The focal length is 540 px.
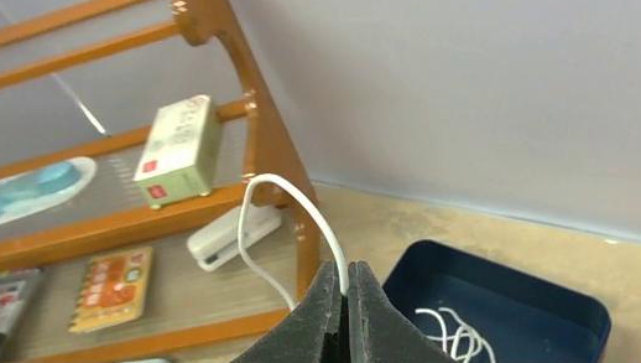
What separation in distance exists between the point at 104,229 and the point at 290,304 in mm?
195

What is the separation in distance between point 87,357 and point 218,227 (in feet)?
0.618

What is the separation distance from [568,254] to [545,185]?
2.82 inches

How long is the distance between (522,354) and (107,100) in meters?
0.626

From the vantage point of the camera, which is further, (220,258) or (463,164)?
(220,258)

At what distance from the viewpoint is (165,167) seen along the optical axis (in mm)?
453

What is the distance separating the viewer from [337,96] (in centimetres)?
54.3

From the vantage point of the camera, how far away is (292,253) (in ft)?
1.984

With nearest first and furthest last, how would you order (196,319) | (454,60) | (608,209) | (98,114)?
(454,60)
(608,209)
(196,319)
(98,114)

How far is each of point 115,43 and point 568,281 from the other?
0.435m

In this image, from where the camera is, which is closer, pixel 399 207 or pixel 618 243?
pixel 618 243

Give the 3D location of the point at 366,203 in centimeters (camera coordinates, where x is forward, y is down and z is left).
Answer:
(62.6, 2.7, -5.4)

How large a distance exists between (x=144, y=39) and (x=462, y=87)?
257 millimetres

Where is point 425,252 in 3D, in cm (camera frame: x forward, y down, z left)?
(50.5, 6.7, -10.0)

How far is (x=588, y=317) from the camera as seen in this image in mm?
436

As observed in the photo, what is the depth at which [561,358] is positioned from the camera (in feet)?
1.443

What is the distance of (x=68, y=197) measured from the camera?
0.530 m

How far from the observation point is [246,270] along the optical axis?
0.611 meters

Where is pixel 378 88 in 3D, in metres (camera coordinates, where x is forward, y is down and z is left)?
(0.509, -0.086, -0.054)

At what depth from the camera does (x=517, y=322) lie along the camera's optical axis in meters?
0.473

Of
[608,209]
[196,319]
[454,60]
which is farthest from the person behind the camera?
[196,319]

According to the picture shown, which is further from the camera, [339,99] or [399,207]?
[399,207]

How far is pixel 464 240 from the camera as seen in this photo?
551mm
